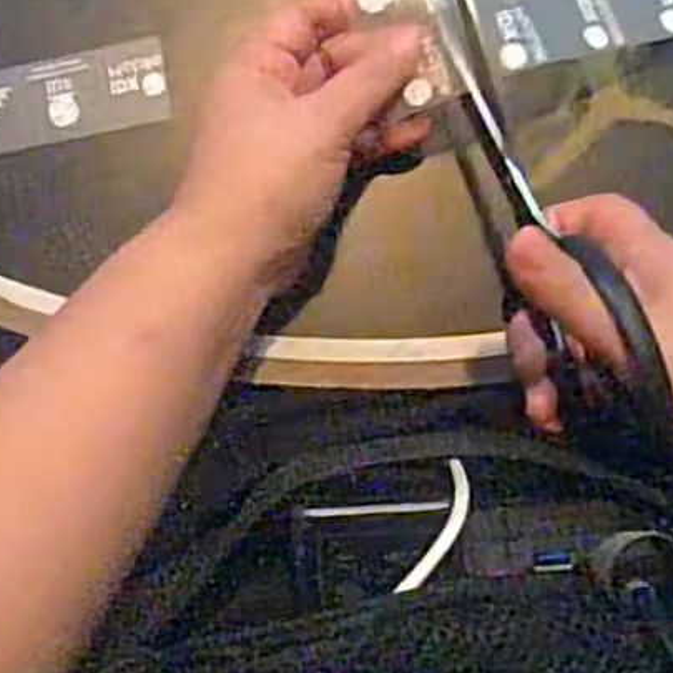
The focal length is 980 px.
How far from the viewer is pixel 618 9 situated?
0.428 metres

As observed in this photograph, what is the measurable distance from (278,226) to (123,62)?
12.9 cm

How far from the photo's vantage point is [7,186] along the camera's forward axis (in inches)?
17.10

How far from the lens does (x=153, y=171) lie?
1.440ft

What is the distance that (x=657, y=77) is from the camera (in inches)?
17.29

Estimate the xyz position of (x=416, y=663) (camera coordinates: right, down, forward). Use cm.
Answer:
(2.7, 11.4, 34.5)

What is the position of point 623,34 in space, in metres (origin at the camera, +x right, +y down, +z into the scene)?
(0.112, -0.121, 0.429)

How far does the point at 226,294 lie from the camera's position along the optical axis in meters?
0.363

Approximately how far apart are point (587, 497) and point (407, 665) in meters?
0.084

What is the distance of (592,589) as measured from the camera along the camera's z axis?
34.8 cm

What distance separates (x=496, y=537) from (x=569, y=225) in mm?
131

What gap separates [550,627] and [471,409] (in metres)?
0.086

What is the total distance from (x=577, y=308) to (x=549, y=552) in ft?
0.275

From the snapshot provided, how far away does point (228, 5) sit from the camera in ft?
1.449

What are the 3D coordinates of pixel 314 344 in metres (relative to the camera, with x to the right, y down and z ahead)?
(-0.011, 0.004, 0.430)

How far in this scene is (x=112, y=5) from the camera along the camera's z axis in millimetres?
441

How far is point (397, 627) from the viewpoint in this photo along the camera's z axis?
34.7 centimetres
